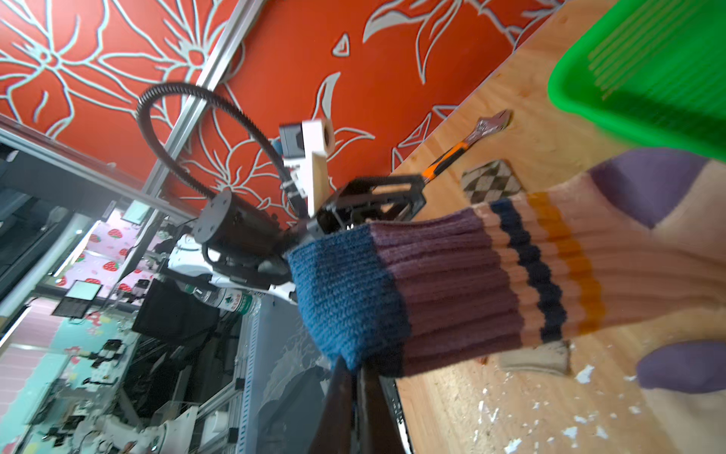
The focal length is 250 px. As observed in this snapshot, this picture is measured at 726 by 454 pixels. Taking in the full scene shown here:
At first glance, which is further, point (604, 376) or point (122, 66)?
point (122, 66)

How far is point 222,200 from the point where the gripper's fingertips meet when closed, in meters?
0.214

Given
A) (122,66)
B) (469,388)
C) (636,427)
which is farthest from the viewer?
(122,66)

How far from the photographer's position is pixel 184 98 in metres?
0.515

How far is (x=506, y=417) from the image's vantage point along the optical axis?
29.4 cm

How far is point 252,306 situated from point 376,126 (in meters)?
0.666

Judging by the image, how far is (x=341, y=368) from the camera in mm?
84

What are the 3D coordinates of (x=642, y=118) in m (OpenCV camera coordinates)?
(0.359, -0.120, 0.317)

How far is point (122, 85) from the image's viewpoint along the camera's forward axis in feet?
1.614

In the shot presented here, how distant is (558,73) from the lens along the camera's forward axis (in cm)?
32.7

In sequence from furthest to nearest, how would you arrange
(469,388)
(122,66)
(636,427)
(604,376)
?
(122,66), (469,388), (604,376), (636,427)

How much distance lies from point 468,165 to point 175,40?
1.917 feet

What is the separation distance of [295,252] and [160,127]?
2.043 ft

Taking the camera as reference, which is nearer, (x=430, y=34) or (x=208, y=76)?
(x=208, y=76)

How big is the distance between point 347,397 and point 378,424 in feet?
0.044

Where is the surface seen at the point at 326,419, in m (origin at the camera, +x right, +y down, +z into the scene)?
(-0.007, 0.047, 0.065)

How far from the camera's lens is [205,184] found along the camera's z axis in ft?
2.120

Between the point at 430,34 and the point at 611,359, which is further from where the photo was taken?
the point at 430,34

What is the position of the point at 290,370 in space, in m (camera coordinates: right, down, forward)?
(-0.156, 0.332, 0.610)

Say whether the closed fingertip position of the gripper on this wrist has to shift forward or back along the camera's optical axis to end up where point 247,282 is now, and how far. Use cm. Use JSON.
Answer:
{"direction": "forward", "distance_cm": 20.1}

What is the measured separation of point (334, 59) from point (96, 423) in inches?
41.52

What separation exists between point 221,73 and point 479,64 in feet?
1.840

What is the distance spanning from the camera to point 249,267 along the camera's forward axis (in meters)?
0.277

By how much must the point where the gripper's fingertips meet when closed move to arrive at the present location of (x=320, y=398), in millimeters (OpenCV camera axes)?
(-70, 275, 408)

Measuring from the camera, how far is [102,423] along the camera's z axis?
67.9 centimetres

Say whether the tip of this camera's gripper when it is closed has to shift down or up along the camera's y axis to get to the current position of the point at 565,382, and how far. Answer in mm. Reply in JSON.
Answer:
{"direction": "down", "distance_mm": 109}

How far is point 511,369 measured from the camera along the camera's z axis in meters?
0.308
